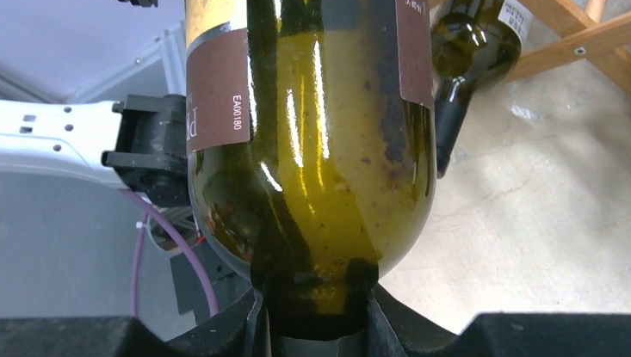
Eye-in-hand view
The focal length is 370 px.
Query: At what distance from the camera does pixel [389, 233] appear? Reply in plain English.
Result: From the viewpoint of this photo, pixel [389, 233] is 9.8 cm away.
Query: At what distance from the camera does pixel [50, 132] appear? Reply in plain English.
Result: From the viewpoint of this photo, pixel [50, 132] is 30.0 cm away.
Query: At what distance from the camera does pixel [497, 60] appear? Reply in plain English.
Result: From the viewpoint of this photo, pixel [497, 60] is 27.9 cm away.
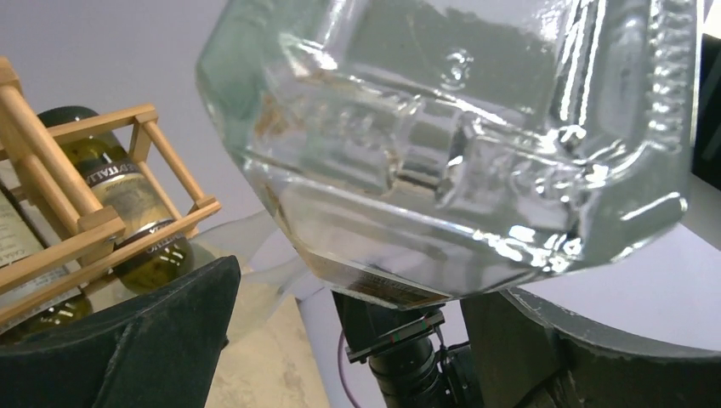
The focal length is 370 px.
Query: At what distance from the camera does pixel [167, 298] appear? Reply in plain English.
Result: From the viewpoint of this photo, pixel [167, 298] is 9.6 cm away.
Query: At what distance from the camera does pixel [238, 229] appear? Reply in plain English.
Result: From the viewpoint of this photo, pixel [238, 229] is 53.2 cm away.
Query: At what distance from the camera does pixel [81, 158] appear? Reply in plain English.
Result: From the viewpoint of this photo, pixel [81, 158] is 36.1 cm away.
